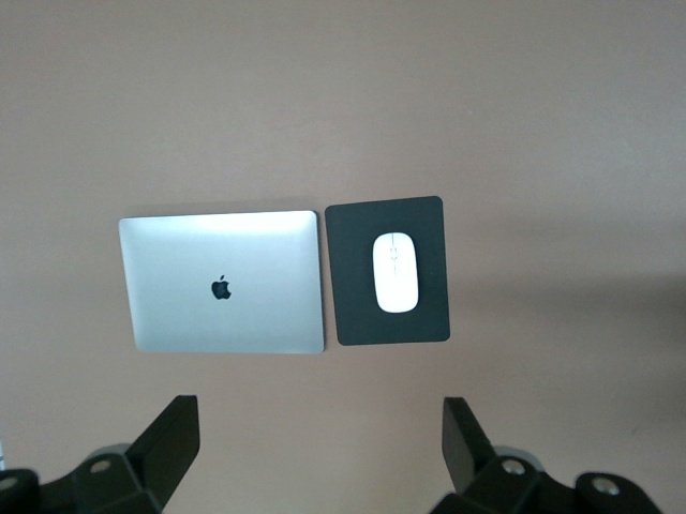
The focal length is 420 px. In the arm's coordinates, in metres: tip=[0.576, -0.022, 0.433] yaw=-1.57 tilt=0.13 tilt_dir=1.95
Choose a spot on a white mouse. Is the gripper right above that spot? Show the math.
White mouse: pixel (393, 256)
Going straight down, the gripper lands at: (376, 265)
Gap right in the picture ≈ 0.023 m
Gap up in the picture ≈ 0.012 m
Picture right, in the arm's axes = (cos(yaw), sin(yaw)) = (cos(-1.57), sin(-1.57)) = (0.001, -1.000)
Picture up, in the arm's axes = (-sin(yaw), cos(yaw)) = (1.000, 0.001)
Move = gap right × picture right + gap up × picture up = 0.023 × (0.001, -1.000) + 0.012 × (1.000, 0.001) = (0.012, -0.023) m
New position = tip + move = (0.576, -0.022) + (0.012, -0.023) = (0.588, -0.045) m
Distance to move = √(0.012² + (-0.023)²) = 0.026 m
Lined up (within 0.02 m)? 0.026 ≥ 0.02, so no
